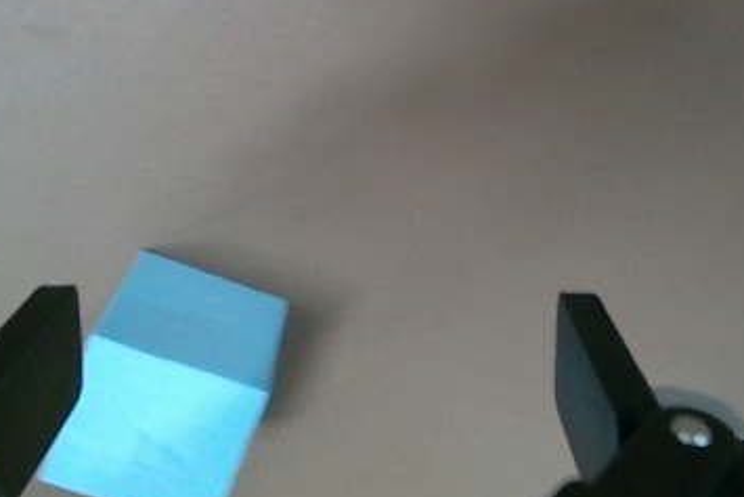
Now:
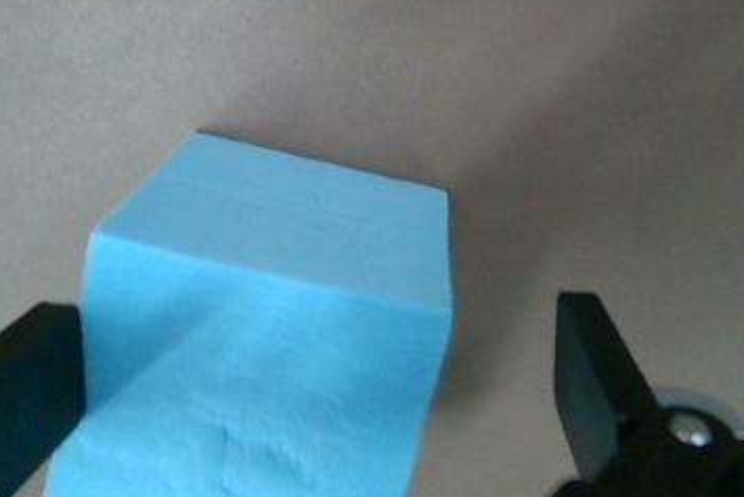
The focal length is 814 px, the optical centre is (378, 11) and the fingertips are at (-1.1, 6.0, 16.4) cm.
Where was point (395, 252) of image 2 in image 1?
[245, 346]
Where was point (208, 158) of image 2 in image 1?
[152, 272]
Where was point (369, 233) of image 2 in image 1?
[235, 333]
